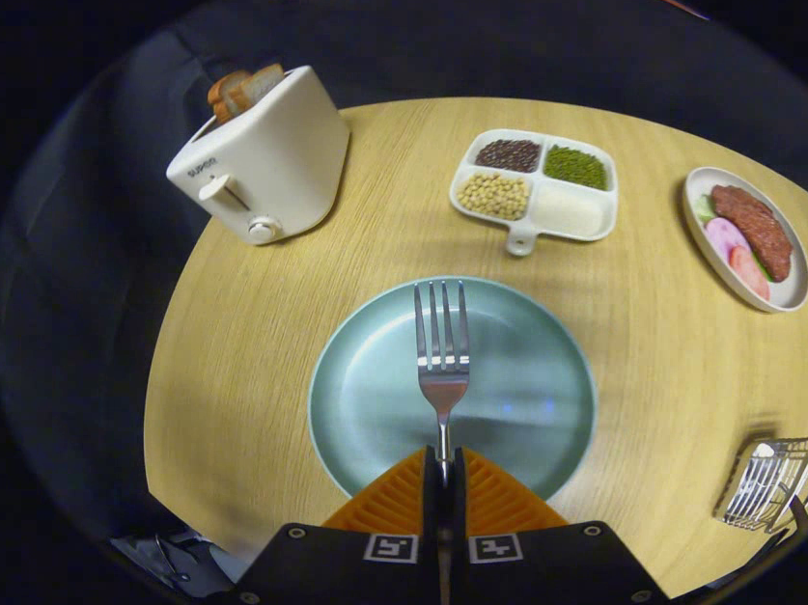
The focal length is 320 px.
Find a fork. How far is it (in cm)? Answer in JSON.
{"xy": [453, 382], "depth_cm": 15.6}
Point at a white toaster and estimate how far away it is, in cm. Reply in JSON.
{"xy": [256, 165], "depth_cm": 20.0}
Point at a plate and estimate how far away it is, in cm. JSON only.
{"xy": [526, 409], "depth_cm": 22.2}
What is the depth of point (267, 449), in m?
0.248
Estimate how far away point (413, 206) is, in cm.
31.7
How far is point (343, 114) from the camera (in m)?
0.437
